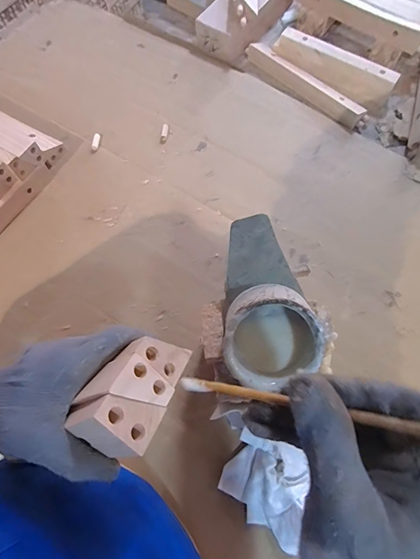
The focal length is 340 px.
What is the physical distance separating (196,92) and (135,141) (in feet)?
0.49

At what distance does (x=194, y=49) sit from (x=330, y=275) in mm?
522

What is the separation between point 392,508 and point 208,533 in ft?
1.09

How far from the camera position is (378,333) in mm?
475

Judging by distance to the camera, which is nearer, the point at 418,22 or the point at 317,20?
the point at 418,22

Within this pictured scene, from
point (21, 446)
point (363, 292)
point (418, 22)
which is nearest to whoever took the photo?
point (21, 446)

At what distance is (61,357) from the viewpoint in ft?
0.79

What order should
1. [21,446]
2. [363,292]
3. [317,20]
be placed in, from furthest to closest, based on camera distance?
1. [317,20]
2. [363,292]
3. [21,446]

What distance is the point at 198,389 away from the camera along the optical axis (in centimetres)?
20.5

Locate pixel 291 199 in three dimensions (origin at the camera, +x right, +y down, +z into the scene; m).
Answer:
(0.132, -0.130, 0.554)

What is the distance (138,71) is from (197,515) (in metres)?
0.71

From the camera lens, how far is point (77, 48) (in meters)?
0.67

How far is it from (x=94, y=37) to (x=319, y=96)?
453mm

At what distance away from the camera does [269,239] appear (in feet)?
1.02

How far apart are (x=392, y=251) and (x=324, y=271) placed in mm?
112

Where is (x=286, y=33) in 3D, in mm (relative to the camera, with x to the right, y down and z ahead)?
(139, -448, 622)

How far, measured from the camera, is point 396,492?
0.468 feet

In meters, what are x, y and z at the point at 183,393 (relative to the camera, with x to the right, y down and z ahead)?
(-0.034, 0.144, 0.433)

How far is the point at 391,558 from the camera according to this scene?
0.13m

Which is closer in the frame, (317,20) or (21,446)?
(21,446)

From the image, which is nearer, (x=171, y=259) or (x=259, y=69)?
(x=171, y=259)

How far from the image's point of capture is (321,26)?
0.67 meters

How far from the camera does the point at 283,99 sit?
0.63 metres
